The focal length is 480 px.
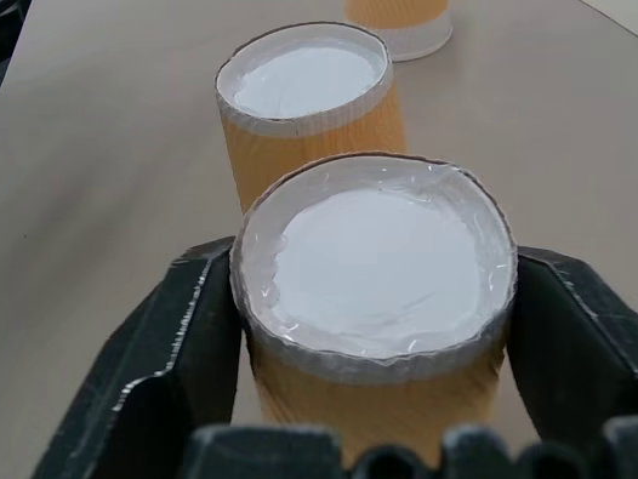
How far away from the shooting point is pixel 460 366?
0.075 meters

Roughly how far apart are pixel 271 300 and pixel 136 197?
17.9 cm

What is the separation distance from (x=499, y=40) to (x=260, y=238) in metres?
0.275

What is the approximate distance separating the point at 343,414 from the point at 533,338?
36mm

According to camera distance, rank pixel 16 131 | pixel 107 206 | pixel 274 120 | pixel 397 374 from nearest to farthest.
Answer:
pixel 397 374, pixel 274 120, pixel 107 206, pixel 16 131

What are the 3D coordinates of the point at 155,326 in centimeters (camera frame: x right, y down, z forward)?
(-2.3, 1.2, 6.7)

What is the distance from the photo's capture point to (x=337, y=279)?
0.086 m

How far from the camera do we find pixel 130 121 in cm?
28.5

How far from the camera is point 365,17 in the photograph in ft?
0.915

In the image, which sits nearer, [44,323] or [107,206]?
[44,323]

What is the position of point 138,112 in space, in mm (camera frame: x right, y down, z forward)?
(-108, -77, 291)

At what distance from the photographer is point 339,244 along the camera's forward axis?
0.091 m

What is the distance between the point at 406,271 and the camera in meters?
0.085

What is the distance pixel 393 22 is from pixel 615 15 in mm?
154

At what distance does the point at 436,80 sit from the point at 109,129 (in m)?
0.194

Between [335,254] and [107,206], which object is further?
[107,206]

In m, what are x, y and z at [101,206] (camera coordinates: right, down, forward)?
(-0.106, -0.016, 0.236)

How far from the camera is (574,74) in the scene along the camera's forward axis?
0.264 metres

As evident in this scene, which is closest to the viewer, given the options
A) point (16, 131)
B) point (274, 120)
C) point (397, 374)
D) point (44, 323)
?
point (397, 374)

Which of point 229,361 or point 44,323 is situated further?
point 44,323

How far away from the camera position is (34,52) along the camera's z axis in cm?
36.8

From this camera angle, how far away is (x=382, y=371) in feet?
0.239

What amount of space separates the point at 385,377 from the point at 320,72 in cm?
9.8
